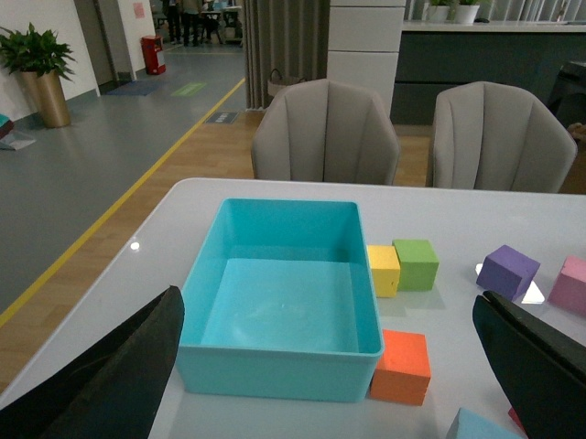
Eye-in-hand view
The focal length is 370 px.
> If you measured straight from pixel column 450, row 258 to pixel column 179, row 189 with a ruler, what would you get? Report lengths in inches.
Just about 25.3 inches.
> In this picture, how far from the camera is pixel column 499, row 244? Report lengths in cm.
About 70.8 centimetres.
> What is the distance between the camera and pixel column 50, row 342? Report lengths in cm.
Pixel column 50, row 342 sits about 51.0 centimetres away.
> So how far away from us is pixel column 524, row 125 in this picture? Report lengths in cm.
Approximately 108.1 centimetres.
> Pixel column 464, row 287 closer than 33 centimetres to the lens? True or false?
False.
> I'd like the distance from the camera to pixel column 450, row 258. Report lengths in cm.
Its depth is about 67.1 centimetres.
